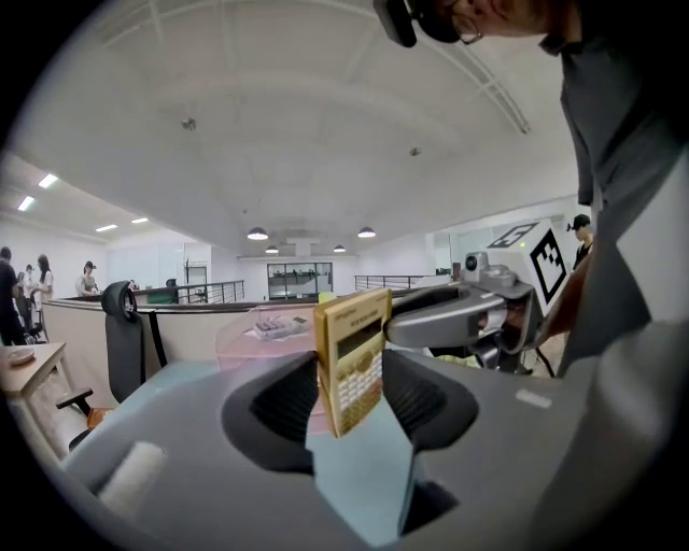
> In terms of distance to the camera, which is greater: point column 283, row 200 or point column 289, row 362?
point column 283, row 200
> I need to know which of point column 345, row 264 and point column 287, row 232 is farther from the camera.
point column 345, row 264
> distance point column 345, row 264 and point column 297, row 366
roughly 7.76 m
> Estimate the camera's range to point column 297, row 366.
roughly 0.07 m
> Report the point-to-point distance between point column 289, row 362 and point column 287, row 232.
roughly 6.59 m
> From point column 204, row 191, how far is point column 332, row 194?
roughly 3.11 m
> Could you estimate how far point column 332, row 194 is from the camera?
roughly 4.01 m
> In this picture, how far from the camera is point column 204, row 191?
roughly 2.69 m
